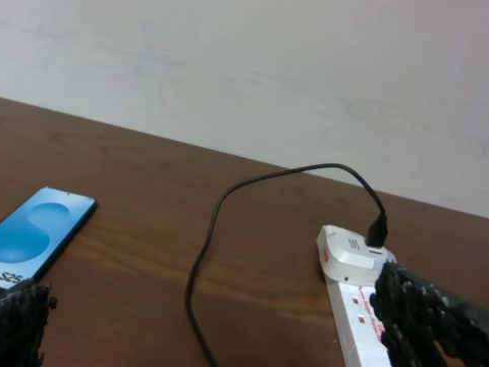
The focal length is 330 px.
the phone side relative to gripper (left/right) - Left.
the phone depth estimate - 0.312 metres.
